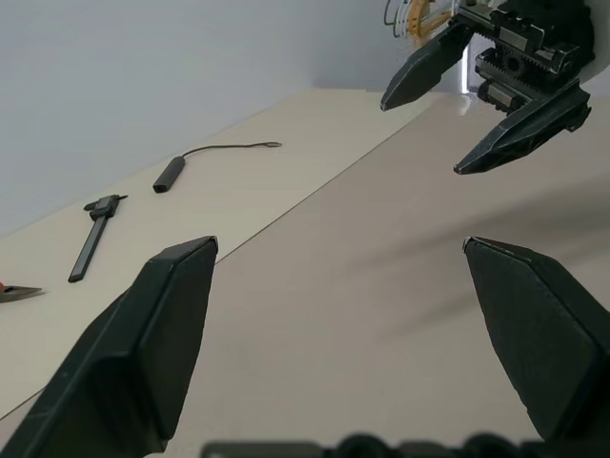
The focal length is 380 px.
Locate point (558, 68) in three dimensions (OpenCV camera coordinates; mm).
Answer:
(133, -83, 193)

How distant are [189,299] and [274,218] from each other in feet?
1.394

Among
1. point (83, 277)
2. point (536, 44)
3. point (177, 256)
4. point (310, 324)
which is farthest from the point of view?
point (83, 277)

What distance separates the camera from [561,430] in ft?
0.218

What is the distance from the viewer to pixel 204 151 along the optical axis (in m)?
0.796

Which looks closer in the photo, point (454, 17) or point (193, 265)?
point (193, 265)

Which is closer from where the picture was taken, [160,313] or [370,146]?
[160,313]

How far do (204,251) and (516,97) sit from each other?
214 mm

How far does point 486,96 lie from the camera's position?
0.240 m

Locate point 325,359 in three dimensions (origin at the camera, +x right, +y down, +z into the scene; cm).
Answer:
(1.7, 10.1, 29.0)

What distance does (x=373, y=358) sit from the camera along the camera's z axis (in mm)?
281

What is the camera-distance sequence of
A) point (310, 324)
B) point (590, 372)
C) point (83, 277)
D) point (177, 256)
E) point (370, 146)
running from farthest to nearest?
1. point (370, 146)
2. point (83, 277)
3. point (310, 324)
4. point (177, 256)
5. point (590, 372)

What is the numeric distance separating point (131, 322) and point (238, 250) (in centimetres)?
39.1

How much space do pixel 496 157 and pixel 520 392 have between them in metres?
0.144

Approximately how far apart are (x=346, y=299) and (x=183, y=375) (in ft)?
0.894

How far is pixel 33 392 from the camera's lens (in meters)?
0.315

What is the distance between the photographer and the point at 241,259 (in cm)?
43.6

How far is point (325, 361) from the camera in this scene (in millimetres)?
288

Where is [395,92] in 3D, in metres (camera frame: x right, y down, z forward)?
(0.059, -0.087, 0.240)

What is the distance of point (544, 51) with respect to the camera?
19.7cm

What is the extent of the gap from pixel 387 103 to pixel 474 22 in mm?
67

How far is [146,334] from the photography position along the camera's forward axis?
62 millimetres

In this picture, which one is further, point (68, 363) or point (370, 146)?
point (370, 146)
